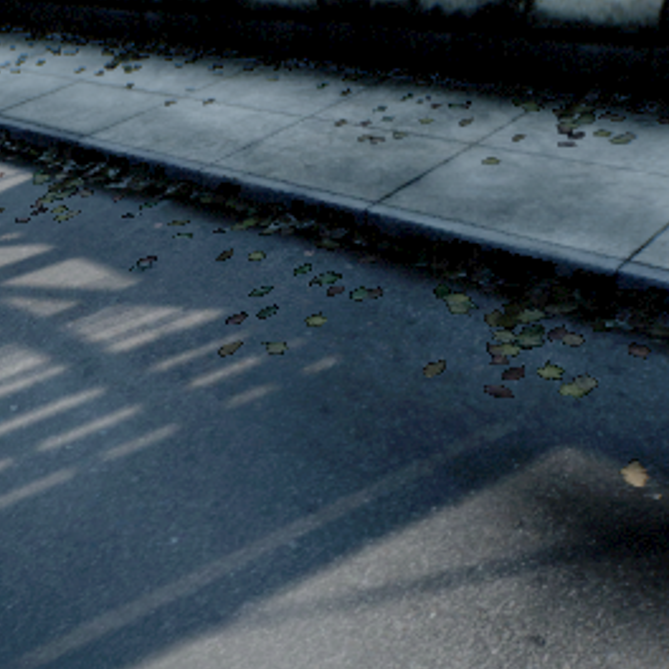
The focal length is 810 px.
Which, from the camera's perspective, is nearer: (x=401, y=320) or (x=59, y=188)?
(x=401, y=320)

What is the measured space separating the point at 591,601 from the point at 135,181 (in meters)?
6.02

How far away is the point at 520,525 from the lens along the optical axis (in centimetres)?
376

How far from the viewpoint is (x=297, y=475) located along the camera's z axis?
414 cm

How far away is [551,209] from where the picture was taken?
20.3 feet

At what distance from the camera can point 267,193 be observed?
705cm

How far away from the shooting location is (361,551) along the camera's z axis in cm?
365

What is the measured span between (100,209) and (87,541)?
432 cm

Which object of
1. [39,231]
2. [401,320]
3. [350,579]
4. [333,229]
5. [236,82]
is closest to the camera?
[350,579]

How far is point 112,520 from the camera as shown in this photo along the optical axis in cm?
389

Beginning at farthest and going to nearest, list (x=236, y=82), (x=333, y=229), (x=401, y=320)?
1. (x=236, y=82)
2. (x=333, y=229)
3. (x=401, y=320)

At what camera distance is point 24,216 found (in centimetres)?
743

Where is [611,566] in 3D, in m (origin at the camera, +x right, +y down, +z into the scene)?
(1.18, 1.02, 3.52)

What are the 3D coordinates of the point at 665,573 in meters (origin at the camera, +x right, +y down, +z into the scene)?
(1.38, 1.03, 3.48)

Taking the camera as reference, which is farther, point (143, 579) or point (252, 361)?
point (252, 361)

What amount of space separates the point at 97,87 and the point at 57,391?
20.6 ft

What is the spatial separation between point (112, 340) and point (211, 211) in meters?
2.09

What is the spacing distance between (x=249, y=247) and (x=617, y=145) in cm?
303

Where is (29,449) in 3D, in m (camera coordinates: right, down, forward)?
(-1.76, 0.66, 4.43)

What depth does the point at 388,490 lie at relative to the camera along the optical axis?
4004 millimetres

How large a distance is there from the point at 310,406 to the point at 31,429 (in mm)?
1652

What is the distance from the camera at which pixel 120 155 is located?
813 centimetres

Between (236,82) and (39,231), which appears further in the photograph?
(236,82)
